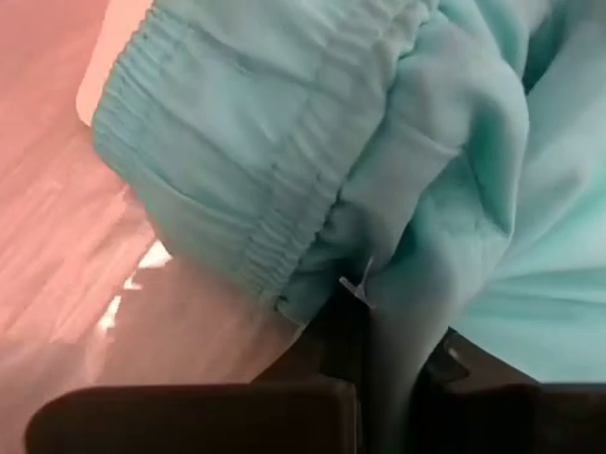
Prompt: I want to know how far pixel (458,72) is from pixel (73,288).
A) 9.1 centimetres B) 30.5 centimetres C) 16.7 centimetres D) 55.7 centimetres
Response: A) 9.1 centimetres

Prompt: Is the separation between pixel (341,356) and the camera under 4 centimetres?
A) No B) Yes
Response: A) No

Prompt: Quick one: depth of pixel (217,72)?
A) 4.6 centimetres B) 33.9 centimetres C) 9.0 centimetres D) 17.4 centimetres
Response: C) 9.0 centimetres

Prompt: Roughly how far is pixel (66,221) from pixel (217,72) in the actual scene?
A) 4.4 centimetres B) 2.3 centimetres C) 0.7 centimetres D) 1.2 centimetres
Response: A) 4.4 centimetres

